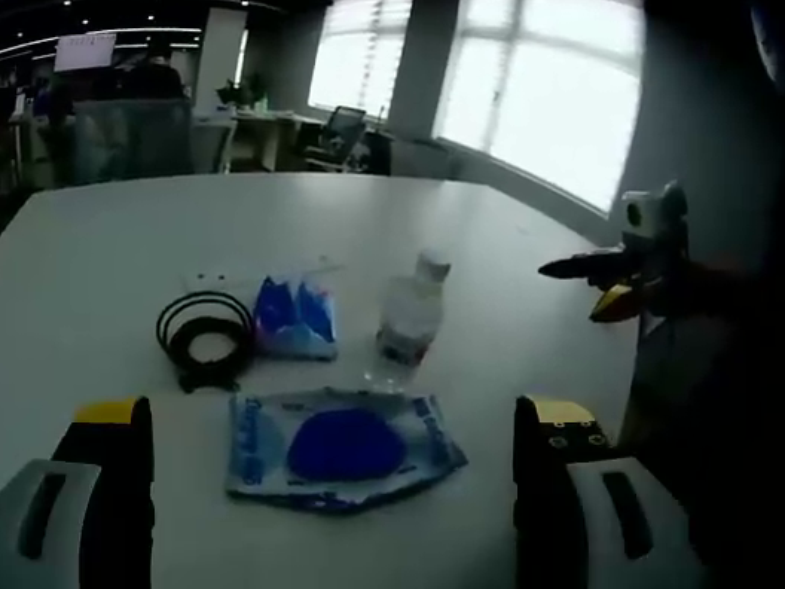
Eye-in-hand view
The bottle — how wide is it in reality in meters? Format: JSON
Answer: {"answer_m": 0.058}
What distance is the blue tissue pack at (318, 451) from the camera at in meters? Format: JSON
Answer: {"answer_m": 0.254}
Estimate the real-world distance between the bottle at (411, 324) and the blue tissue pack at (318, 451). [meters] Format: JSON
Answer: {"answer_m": 0.152}
